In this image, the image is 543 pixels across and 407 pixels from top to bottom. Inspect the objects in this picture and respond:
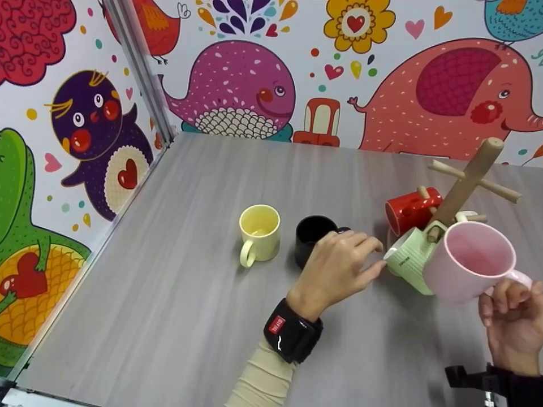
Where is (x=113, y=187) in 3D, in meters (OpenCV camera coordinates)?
(-0.405, -0.041, 0.763)

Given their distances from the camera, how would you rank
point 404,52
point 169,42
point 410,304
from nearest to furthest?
point 410,304, point 404,52, point 169,42

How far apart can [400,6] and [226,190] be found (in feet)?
1.816

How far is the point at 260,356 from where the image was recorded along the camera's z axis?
0.377 m

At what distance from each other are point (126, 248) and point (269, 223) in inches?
13.41

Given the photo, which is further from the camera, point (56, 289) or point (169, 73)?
point (169, 73)

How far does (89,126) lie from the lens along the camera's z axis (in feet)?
2.174

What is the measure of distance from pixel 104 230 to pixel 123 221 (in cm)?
7.6

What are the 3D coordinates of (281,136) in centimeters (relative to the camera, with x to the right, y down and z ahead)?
(3.1, -19.9, 87.6)

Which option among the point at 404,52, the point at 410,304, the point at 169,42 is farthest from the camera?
the point at 169,42

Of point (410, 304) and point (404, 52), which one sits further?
point (404, 52)

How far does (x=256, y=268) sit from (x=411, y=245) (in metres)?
0.307

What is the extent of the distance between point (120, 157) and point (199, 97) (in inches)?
10.52

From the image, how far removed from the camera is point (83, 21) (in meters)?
0.605

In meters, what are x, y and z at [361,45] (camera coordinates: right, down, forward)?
(0.199, -0.350, 0.644)

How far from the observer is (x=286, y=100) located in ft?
2.571

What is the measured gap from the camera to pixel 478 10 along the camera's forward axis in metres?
0.553

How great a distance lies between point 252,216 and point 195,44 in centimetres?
45.6

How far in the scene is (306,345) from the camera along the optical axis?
1.186ft

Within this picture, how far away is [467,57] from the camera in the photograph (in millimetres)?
616

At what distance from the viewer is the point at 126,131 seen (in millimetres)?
789

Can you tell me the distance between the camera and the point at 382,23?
60.3 centimetres
